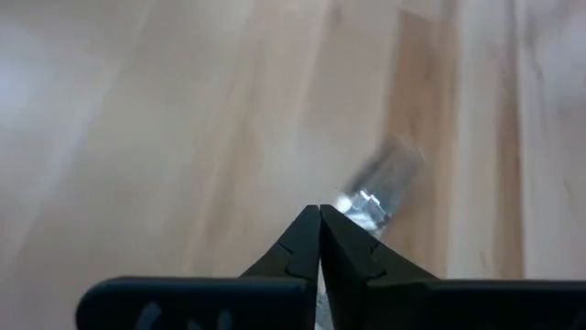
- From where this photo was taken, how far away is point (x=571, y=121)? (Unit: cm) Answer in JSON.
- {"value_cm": 18.6}
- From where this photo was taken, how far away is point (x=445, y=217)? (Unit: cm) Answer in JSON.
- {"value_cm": 14.8}
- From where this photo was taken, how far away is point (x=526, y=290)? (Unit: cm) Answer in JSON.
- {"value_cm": 3.5}
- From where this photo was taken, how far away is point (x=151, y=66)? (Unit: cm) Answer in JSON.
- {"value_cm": 14.1}
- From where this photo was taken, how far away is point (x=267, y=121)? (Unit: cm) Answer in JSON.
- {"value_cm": 14.4}
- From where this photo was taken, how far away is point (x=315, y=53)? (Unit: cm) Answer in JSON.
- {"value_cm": 16.3}
